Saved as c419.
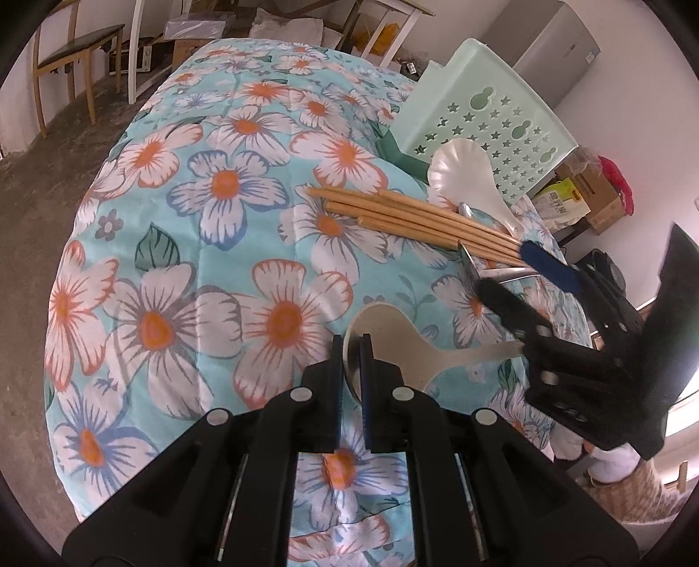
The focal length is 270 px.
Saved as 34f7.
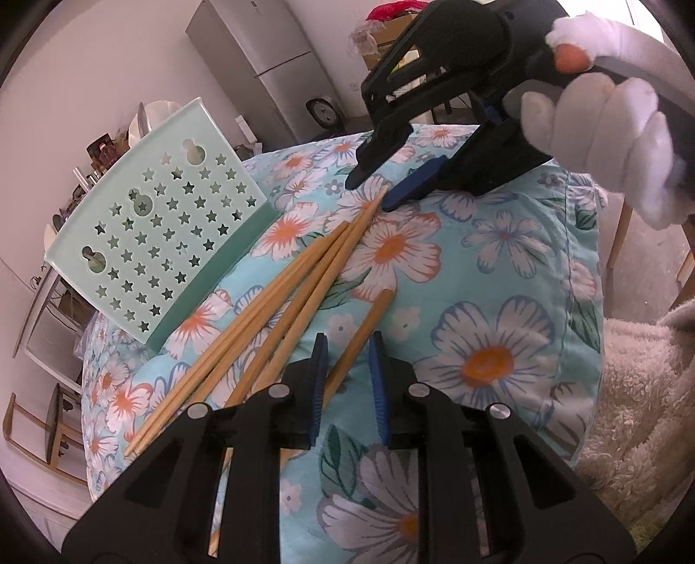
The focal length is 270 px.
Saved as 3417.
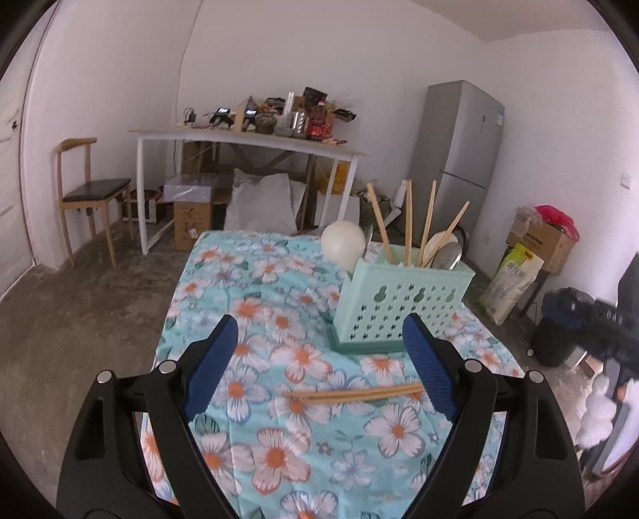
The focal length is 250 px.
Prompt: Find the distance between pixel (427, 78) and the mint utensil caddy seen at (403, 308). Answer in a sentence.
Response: Going straight from pixel (427, 78) to the mint utensil caddy seen at (403, 308) covers 109 inches.

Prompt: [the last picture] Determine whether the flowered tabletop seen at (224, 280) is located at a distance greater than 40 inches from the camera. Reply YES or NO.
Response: NO.

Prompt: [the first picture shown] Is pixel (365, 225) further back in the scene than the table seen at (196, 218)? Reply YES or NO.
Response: YES.

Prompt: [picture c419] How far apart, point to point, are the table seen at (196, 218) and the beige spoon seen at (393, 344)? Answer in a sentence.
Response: The distance from the table seen at (196, 218) to the beige spoon seen at (393, 344) is 5 inches.

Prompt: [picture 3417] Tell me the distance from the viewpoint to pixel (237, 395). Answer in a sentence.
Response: From the lens, pixel (237, 395) is about 9 inches away.

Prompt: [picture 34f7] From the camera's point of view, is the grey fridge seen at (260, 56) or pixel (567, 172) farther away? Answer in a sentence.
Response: Seen from the camera, of pixel (567, 172) and the grey fridge seen at (260, 56) the further one is the grey fridge seen at (260, 56).

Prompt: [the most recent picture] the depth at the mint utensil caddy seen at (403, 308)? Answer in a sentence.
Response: The mint utensil caddy seen at (403, 308) appears at a camera distance of 12 inches.

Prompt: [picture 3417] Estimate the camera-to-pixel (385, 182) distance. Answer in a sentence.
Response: The range from the camera to pixel (385, 182) is 96 inches.

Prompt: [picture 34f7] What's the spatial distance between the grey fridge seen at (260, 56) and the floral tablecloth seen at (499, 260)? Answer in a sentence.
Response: Between the grey fridge seen at (260, 56) and the floral tablecloth seen at (499, 260), the distance is 86 inches.

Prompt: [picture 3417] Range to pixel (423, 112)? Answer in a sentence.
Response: From where the picture was taken, pixel (423, 112) is about 83 inches away.

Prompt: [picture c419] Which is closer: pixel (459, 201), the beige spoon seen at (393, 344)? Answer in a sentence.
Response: Looking at pixel (459, 201) and the beige spoon seen at (393, 344), the camera sits closer to the beige spoon seen at (393, 344).

